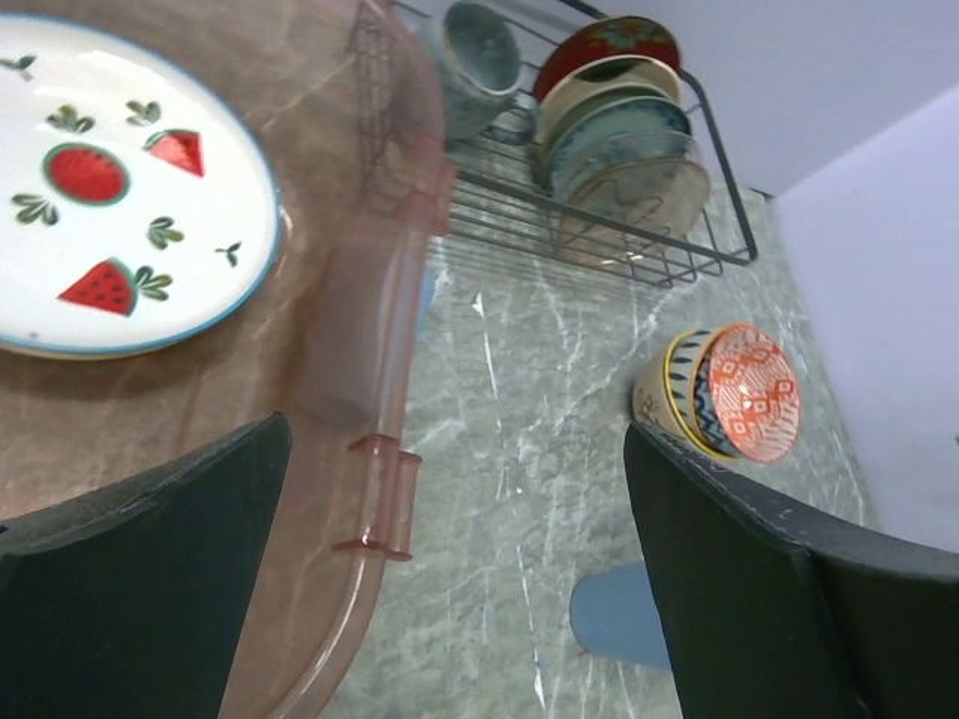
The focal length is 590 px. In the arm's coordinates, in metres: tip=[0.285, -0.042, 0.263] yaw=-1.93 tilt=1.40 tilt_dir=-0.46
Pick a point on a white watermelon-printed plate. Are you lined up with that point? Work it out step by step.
White watermelon-printed plate: at (141, 225)
Where the gripper would land, going straight down: (237, 564)
Error right in the picture ≈ -0.099 m
Error up in the picture ≈ 0.168 m
Picture right, in the arm's axes = (cos(yaw), sin(yaw)) = (cos(-1.93), sin(-1.93)) = (-0.352, -0.936)
Picture up, in the arm's axes = (-sin(yaw), cos(yaw)) = (0.936, -0.352)
Move = error right × picture right + error up × picture up = -0.099 × (-0.352, -0.936) + 0.168 × (0.936, -0.352) = (0.192, 0.034) m
Target = tip + move = (0.285, -0.042) + (0.192, 0.034) = (0.477, -0.008) m
Distance to move = √(0.192² + 0.034²) = 0.195 m
Lined up (within 0.02 m)? 0.195 ≥ 0.02, so no
